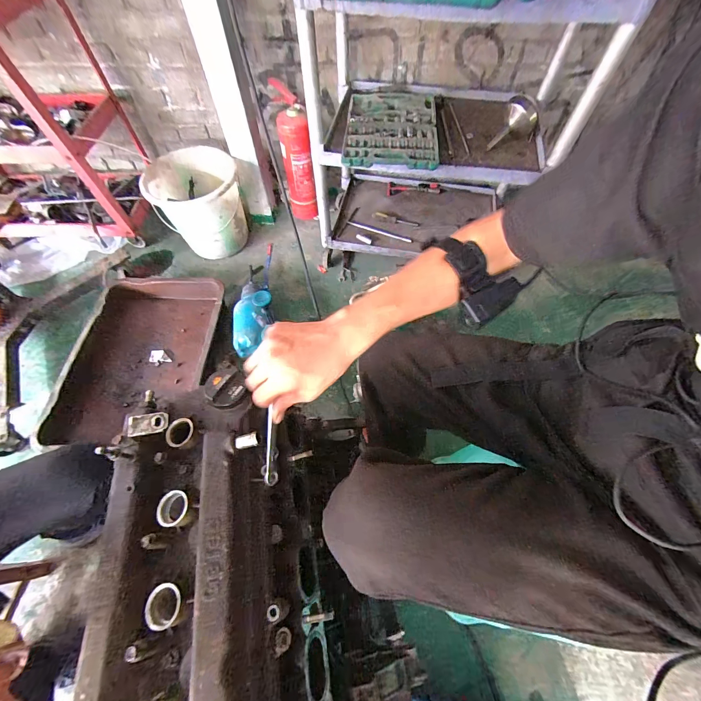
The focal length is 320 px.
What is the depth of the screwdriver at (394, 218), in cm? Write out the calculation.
Edge pixels: (375, 212), (419, 226)
Physical size across the line of sight ≈ 18.9 cm
Apparent size = √((419 − 375)² + (226 − 212)²) = 46 px
Distance from the camera = focal length × physical size ÷ apparent size = 320 × 18.9 ÷ 46 = 131.5 cm
